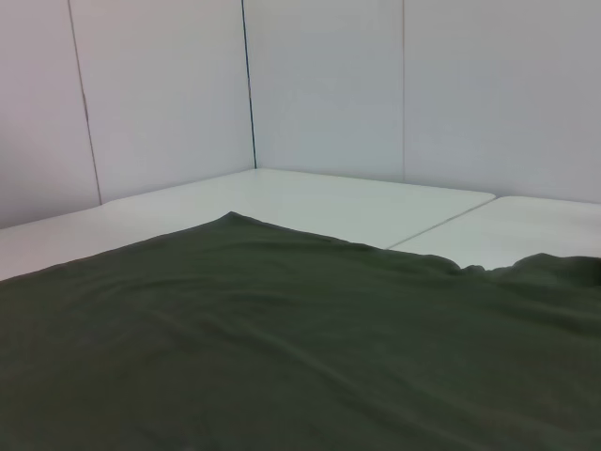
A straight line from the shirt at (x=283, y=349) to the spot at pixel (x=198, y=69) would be 819 millimeters long.
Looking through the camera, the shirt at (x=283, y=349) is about 470 millimeters away.
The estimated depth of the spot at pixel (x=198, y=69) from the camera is 1150 millimeters.
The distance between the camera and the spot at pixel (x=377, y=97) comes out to 1065 millimeters.
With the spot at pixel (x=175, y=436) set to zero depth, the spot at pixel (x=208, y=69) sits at 797 millimeters.
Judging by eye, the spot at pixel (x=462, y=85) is 958 millimeters from the camera.
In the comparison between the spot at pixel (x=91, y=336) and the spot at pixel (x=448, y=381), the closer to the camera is the spot at pixel (x=448, y=381).
